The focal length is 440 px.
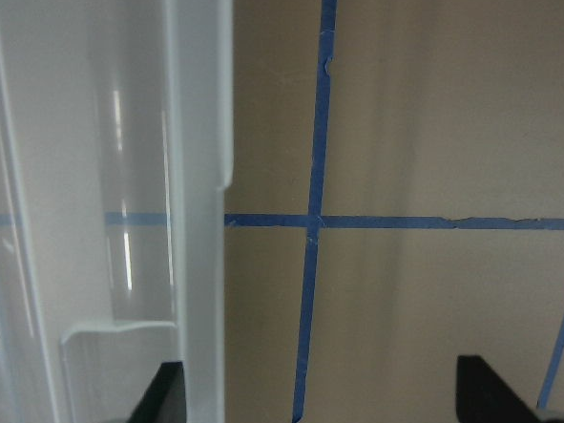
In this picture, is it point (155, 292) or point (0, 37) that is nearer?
point (0, 37)

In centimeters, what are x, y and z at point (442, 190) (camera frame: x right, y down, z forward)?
(12.5, -1.6, 34.4)

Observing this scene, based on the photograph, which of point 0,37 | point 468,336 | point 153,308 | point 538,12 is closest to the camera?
point 0,37

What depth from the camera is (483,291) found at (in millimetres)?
379

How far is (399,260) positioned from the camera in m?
0.362

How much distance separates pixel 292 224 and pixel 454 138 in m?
0.138

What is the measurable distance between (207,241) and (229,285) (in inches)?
1.68

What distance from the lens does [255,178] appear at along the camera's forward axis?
0.327m

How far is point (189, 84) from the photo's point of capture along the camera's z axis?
30.0 cm

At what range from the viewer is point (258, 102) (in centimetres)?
30.9

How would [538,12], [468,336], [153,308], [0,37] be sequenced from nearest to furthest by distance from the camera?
[0,37], [538,12], [153,308], [468,336]

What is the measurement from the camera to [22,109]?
11.64 inches

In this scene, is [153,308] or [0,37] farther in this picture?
[153,308]

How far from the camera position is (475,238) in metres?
0.361

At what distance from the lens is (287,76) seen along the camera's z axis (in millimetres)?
304

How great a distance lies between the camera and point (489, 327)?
1.290ft

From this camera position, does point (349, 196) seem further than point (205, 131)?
Yes

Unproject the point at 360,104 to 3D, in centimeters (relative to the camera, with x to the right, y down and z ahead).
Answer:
(5.6, -7.6, 31.5)

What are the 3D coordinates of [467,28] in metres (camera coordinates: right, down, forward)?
(0.128, -0.127, 0.304)

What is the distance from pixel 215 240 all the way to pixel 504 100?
9.40 inches

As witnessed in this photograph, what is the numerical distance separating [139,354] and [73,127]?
0.624 ft

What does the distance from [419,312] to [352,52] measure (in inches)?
8.73

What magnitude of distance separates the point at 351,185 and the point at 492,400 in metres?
0.228
